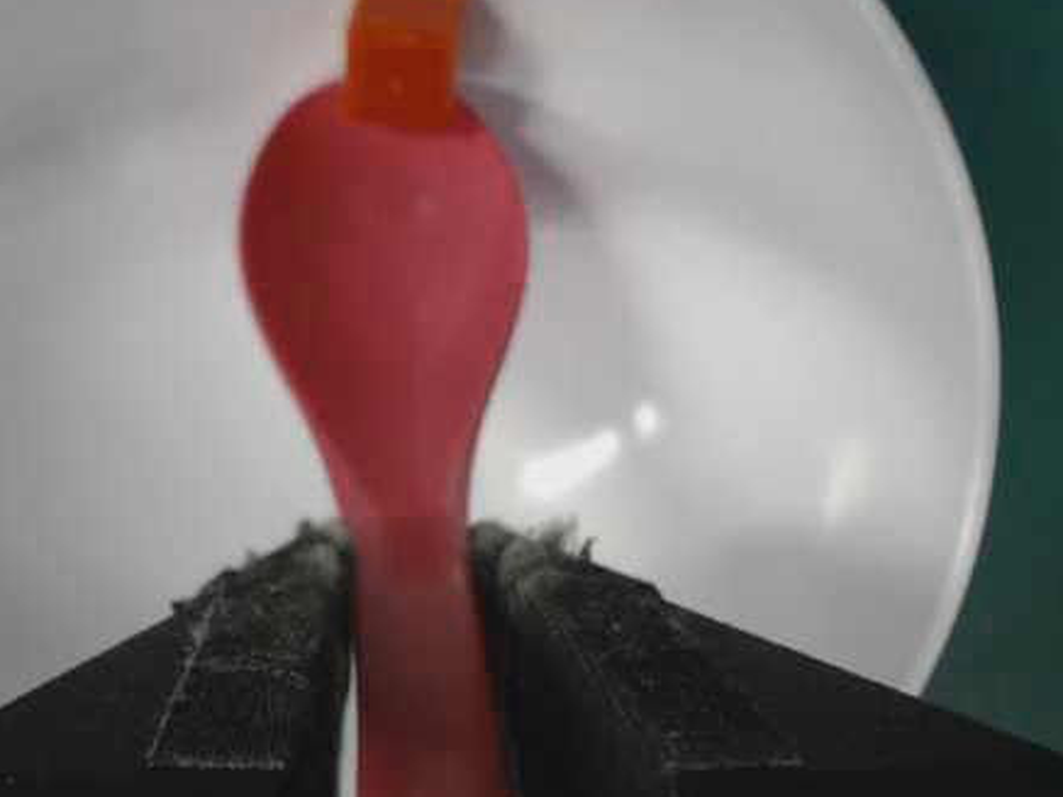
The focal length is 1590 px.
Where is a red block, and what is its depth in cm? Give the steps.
Pixel: (405, 47)
Endpoints: (347, 46), (461, 56)
Apparent size = sqrt((461 - 347)^2 + (56 - 46)^2) = 114 px
Actual size ≈ 1.4 cm
Distance = focal length * actual size / apparent size = 1590 * 1.4 / 114 = 19.5 cm
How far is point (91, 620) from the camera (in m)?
0.23
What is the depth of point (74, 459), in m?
0.24
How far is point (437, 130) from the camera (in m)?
0.20
